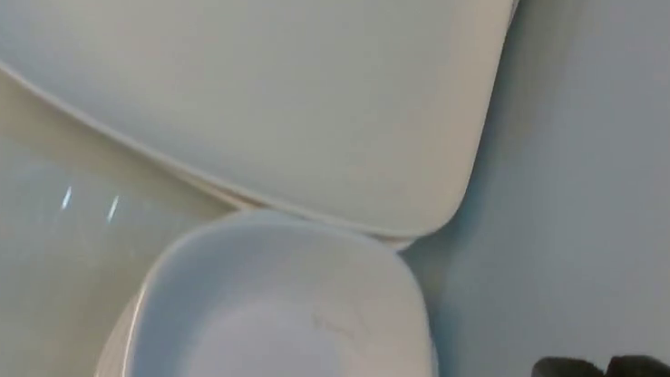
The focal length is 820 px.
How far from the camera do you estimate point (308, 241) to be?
31.7 cm

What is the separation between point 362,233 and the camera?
349 millimetres

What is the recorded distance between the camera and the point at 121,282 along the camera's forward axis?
0.331 metres

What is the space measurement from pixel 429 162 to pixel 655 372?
266mm

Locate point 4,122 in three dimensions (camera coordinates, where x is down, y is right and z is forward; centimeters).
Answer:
(-2.6, -13.2, 32.1)

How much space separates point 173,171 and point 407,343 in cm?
11.7

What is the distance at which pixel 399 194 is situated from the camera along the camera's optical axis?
1.194 feet

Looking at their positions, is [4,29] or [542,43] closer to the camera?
[4,29]

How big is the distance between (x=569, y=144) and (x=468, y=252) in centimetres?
6.9

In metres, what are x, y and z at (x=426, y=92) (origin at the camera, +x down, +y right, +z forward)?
(-0.044, 0.042, 0.385)

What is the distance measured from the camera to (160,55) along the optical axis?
331mm

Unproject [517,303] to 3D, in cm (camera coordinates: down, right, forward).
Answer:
(4.9, 7.7, 35.2)

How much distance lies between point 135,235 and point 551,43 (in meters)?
0.216

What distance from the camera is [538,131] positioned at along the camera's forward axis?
15.16 inches

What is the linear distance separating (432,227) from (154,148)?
0.412 feet

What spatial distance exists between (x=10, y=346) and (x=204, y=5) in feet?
0.521

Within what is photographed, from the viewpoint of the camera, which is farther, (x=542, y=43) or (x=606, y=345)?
(x=542, y=43)

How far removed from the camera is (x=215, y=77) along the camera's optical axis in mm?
341

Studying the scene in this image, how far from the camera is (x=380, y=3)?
1.260 feet

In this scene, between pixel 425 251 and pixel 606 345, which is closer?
pixel 606 345

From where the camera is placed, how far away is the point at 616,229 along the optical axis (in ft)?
1.050
